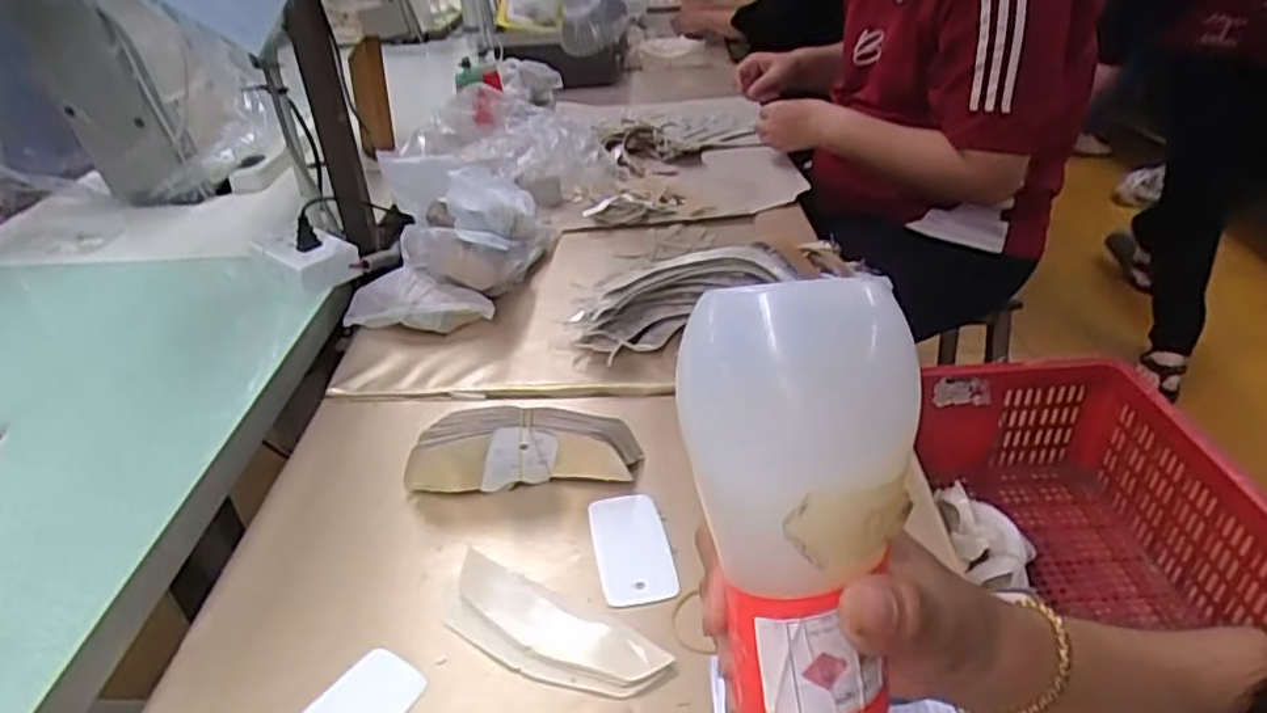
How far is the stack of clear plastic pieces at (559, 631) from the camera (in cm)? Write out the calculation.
Edge pixels: (451, 587), (648, 687)
Physical size ≈ 14.3 cm
Size in the image = sqrt((648 - 451)^2 + (687 - 587)^2) = 221 px
Focal length ≈ 770 px
Depth = focal length * physical size / size in the image = 770 * 14.3 / 221 = 49.8 cm
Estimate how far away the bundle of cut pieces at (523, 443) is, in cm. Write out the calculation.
Edge pixels: (405, 467), (642, 450)
Physical size ≈ 19.3 cm
Size in the image = sqrt((642 - 405)^2 + (467 - 450)^2) = 238 px
Depth = focal length * physical size / size in the image = 770 * 19.3 / 238 = 62.4 cm
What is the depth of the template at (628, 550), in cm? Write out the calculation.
Edge pixels: (621, 496), (644, 605)
Physical size ≈ 8.2 cm
Size in the image = sqrt((644 - 621)^2 + (605 - 496)^2) = 111 px
Depth = focal length * physical size / size in the image = 770 * 8.2 / 111 = 56.9 cm
